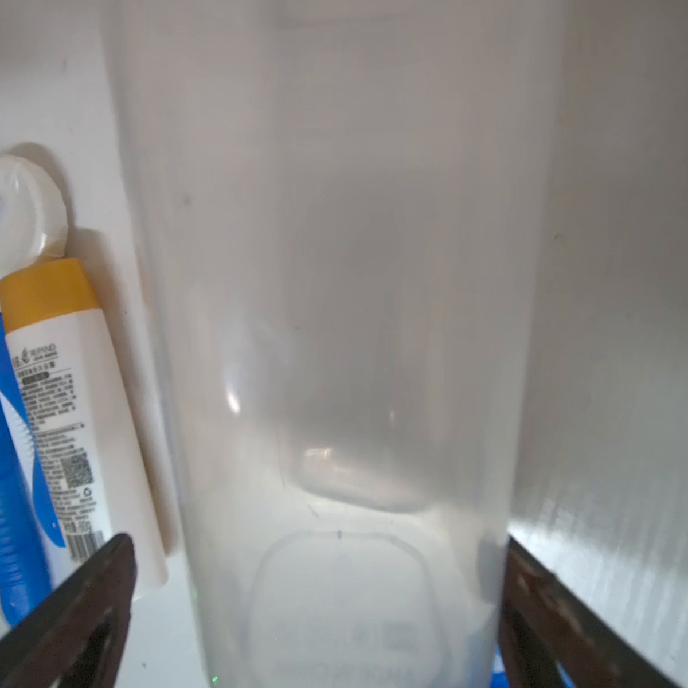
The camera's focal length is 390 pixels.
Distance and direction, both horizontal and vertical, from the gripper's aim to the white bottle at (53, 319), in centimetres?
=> 9.2 cm to the left, then 3.1 cm up.
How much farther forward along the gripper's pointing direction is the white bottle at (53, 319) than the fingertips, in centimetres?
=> Around 6.5 cm.
